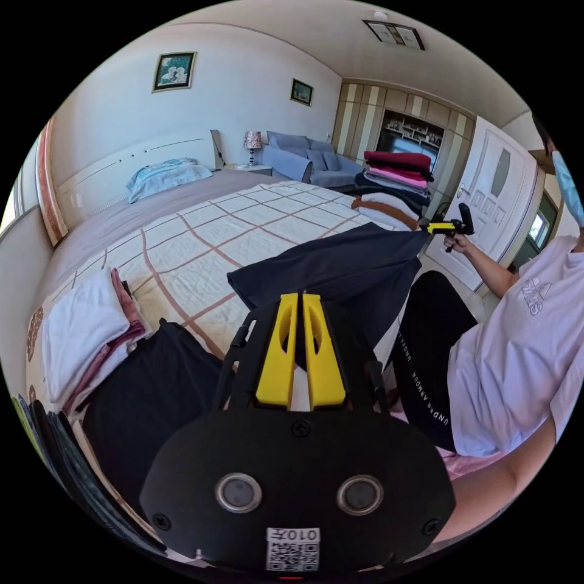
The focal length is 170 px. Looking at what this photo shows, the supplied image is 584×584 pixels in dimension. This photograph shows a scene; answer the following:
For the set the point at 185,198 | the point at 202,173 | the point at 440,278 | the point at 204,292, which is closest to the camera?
the point at 204,292

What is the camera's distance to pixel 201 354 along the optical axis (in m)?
0.183

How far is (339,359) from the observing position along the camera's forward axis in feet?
0.251

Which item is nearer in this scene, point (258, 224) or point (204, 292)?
point (204, 292)

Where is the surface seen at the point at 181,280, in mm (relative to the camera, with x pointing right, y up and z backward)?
(-295, 48, -384)

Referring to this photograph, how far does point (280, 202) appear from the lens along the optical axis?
81.0 centimetres

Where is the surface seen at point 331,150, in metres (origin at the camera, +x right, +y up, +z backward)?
(0.762, 3.084, -2.711)

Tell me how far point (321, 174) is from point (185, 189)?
6.287 ft

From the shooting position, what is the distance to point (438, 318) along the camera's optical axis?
504mm

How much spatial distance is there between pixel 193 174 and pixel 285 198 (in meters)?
1.182

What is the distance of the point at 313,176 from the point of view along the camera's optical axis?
196.9 centimetres

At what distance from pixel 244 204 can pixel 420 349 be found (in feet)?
3.168

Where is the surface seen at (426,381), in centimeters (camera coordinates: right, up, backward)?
(36.6, -23.2, -35.9)

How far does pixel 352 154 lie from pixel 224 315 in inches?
174.68

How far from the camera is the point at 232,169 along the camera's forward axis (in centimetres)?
155.9

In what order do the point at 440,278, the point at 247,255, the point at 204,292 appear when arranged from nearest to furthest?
1. the point at 204,292
2. the point at 247,255
3. the point at 440,278

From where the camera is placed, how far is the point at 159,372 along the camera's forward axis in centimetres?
17.3

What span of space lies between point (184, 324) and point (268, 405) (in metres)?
0.327

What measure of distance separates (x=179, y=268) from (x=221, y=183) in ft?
3.584

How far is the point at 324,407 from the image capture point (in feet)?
0.197

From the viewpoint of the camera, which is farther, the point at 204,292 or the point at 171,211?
the point at 171,211

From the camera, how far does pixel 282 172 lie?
1.965 meters

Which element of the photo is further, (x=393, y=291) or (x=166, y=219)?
(x=166, y=219)
